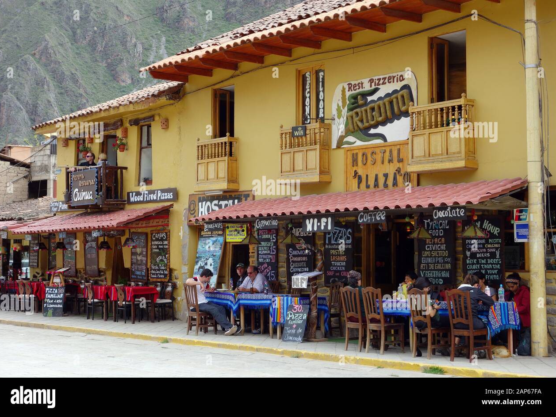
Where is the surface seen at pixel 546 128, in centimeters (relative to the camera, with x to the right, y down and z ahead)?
(463, -138, 1213)

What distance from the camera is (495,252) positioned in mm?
12605

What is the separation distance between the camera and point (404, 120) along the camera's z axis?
1423 cm

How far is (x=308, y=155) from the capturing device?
15.7 metres

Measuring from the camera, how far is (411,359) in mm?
11569

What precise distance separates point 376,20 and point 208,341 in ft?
24.3

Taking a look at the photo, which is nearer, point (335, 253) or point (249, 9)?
point (335, 253)

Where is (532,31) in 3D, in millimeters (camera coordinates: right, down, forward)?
(4282, -2979, 11825)

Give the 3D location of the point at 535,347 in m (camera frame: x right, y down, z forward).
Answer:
(4.21, 2.27, 11.46)

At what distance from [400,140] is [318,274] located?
323 centimetres

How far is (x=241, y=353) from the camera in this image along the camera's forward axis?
13.3 metres

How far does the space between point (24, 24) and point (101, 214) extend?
147 feet

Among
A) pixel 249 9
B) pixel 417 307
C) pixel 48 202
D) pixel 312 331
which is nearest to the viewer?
pixel 417 307

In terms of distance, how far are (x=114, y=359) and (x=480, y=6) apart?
921cm

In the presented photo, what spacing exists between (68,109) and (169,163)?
36212 mm

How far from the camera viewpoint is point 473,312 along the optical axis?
11.3 metres

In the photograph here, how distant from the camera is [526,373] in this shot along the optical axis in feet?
32.4

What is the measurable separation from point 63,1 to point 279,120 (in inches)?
2069

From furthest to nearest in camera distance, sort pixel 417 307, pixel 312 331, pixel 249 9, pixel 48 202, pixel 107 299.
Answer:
pixel 249 9, pixel 48 202, pixel 107 299, pixel 312 331, pixel 417 307

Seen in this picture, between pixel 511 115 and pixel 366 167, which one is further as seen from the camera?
pixel 366 167

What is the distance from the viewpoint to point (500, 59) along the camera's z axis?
504 inches

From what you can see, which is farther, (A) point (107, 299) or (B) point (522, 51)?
(A) point (107, 299)

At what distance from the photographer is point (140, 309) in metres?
19.1
